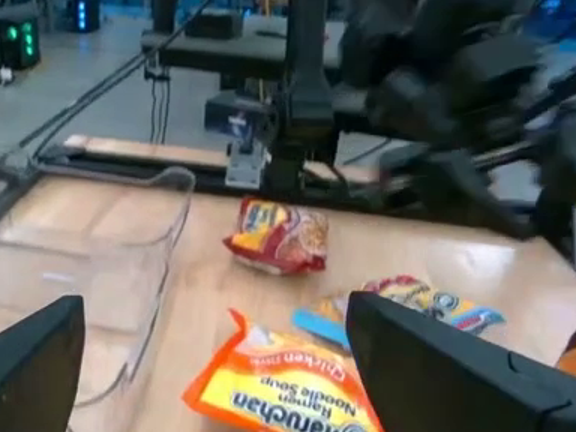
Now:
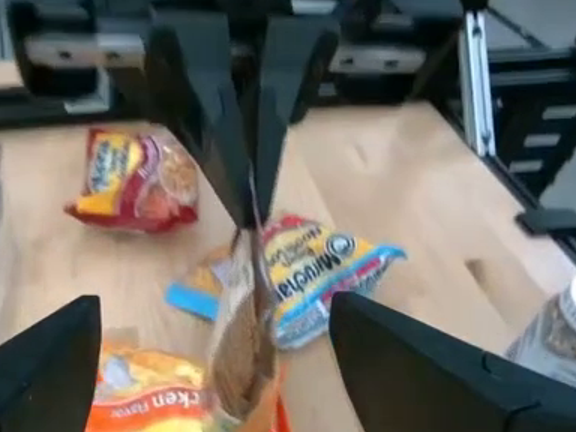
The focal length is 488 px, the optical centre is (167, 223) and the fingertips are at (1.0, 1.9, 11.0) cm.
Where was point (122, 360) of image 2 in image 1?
[264, 328]
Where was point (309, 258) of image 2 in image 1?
[417, 307]
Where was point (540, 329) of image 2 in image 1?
out of view
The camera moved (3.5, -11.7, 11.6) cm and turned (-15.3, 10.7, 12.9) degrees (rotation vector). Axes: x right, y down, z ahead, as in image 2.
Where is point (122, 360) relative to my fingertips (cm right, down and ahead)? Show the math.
Same point in image 1: (264, 328)
Lens distortion: small
With the camera's turn undone = (264, 328) rotated by (15.3, -10.7, -12.9) degrees = (177, 183)
Parallax in y = 183 − 360 = -177 px
Pixels from centre = 183 − 223 = -40 px
Depth = (focal length × move down − pixels from centre × move ahead) / parallax = (488 × (-11.7) − (-40) × 11.6) / (-177) = (-5709.6 − (-464)) / (-177) = -5245.6 / (-177) = 29.6 cm
Right of the camera = (x − centre x) × depth / focal length = (122 − 167) × 29.6 / 488 = -2.7 cm
Down from the camera = (y − centre y) × depth / focal length = (360 − 223) × 29.6 / 488 = 8.3 cm
From the fingertips = (right, down, depth) − fingertips = (-2.7, 8.3, 29.6) − (1.0, 1.9, 11.0) = (-3.7, 6.4, 18.6) cm
Would the fingertips close on that exact spot? no
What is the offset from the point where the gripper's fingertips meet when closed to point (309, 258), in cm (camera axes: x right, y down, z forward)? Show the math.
Same point in image 1: (417, 307)
Lens distortion: small
With the camera's turn undone = (417, 307) rotated by (15.3, -10.7, -12.9) degrees = (309, 131)
Parallax in y = 131 − 258 = -127 px
Pixels from centre = 131 − 223 = -92 px
Depth = (focal length × move down − pixels from centre × move ahead) / parallax = (488 × (-11.7) − (-92) × 11.6) / (-127) = (-5709.6 − (-1067.2)) / (-127) = -4642.4 / (-127) = 36.6 cm
Right of the camera = (x − centre x) × depth / focal length = (309 − 167) × 36.6 / 488 = 10.7 cm
Down from the camera = (y − centre y) × depth / focal length = (258 − 223) × 36.6 / 488 = 2.6 cm
From the fingertips = (right, down, depth) − fingertips = (10.7, 2.6, 36.6) − (1.0, 1.9, 11.0) = (9.7, 0.7, 25.6) cm
Would the fingertips close on that exact spot? no
